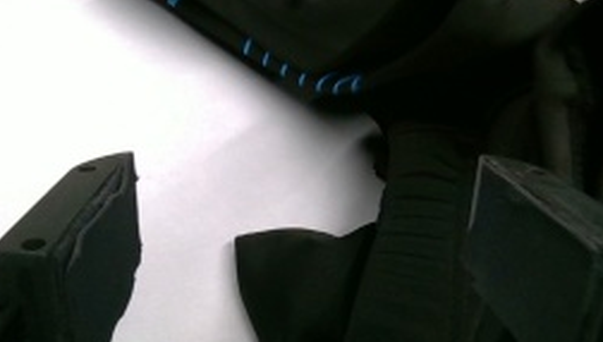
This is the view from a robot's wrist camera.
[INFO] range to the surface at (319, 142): 8.5 inches
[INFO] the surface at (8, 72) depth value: 7.6 inches
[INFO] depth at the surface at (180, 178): 7.2 inches
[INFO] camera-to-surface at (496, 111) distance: 8.1 inches
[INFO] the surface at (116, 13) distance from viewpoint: 9.2 inches
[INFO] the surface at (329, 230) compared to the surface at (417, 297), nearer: the surface at (417, 297)
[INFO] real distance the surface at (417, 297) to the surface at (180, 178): 3.6 inches
